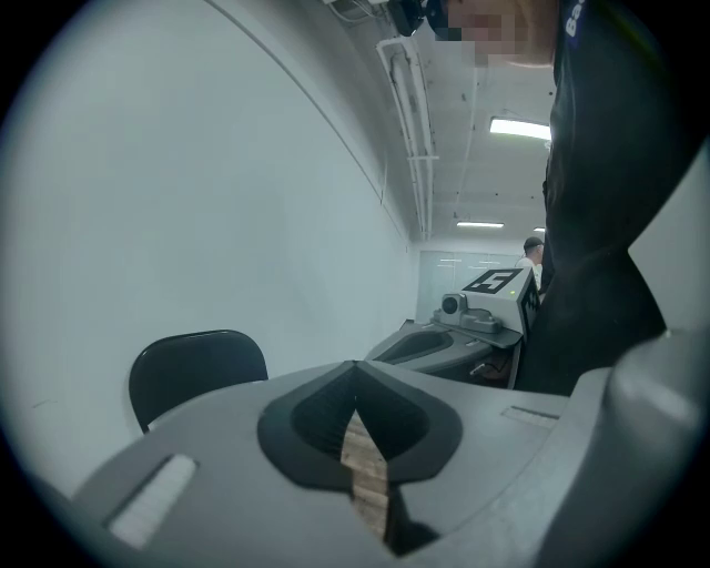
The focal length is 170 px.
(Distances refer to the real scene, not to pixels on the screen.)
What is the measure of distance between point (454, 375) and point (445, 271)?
17.386ft

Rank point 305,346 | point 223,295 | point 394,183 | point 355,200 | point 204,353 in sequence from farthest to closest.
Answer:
point 394,183, point 355,200, point 305,346, point 223,295, point 204,353

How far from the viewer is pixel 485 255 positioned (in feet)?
13.613

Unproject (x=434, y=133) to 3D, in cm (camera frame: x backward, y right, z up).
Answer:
(-203.0, 129.5, 239.9)

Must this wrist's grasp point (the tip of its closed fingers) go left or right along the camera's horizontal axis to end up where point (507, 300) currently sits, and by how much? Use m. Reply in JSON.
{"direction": "right", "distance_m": 0.137}

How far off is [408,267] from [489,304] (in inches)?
167.10

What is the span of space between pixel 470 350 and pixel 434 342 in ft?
0.183

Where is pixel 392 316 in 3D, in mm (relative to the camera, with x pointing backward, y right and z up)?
(-2850, 663, -610)

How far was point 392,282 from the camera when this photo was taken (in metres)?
2.619

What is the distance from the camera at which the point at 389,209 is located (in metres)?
2.171

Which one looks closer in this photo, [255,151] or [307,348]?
[255,151]

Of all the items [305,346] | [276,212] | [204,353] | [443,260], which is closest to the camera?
[204,353]

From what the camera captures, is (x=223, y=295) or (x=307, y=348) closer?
(x=223, y=295)

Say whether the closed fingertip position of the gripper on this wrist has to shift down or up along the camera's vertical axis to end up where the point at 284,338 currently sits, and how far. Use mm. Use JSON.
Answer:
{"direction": "down", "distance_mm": 208}

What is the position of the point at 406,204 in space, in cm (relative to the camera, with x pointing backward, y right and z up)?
(-337.6, 114.0, 168.2)

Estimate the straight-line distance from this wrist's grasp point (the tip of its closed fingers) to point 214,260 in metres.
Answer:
0.554

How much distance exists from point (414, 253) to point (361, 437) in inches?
189.72

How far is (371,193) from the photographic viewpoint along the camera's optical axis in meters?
1.529

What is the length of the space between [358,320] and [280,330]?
2.960 feet

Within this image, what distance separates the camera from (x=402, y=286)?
349.4 cm

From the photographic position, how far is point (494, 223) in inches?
126.65

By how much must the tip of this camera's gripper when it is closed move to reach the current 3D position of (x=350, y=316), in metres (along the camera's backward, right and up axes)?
(-1.223, -0.041, -0.229)

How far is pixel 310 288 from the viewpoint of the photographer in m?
0.866

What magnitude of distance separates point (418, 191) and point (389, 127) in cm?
104.1

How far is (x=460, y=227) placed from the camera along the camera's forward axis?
14.606 ft

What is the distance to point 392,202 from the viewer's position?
2263 millimetres

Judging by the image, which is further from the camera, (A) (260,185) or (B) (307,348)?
(B) (307,348)
